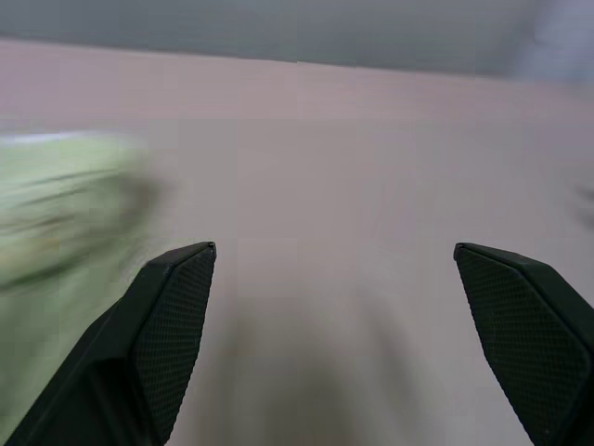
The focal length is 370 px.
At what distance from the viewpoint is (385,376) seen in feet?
0.580

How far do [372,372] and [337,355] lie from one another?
0.019 metres

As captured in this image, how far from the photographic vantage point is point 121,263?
184mm

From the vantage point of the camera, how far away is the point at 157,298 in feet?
0.222

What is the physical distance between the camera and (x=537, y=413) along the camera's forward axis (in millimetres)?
68

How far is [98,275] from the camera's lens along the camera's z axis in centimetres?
17.4

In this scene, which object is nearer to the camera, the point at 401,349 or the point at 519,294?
the point at 519,294

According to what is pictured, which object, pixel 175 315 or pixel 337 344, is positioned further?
pixel 337 344

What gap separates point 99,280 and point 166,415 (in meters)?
0.124

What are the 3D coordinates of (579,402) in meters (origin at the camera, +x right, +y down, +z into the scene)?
(0.047, 0.030, 0.060)

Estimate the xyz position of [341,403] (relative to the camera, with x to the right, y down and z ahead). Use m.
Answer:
(0.020, 0.081, 0.164)

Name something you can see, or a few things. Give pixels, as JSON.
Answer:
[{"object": "towel", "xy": [56, 203]}]

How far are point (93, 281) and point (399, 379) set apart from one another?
153mm

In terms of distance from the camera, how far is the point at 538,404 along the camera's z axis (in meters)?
0.068

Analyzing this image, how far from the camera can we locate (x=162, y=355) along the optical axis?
0.225 ft

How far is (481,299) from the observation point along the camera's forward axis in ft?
0.300

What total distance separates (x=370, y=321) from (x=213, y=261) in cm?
12.1
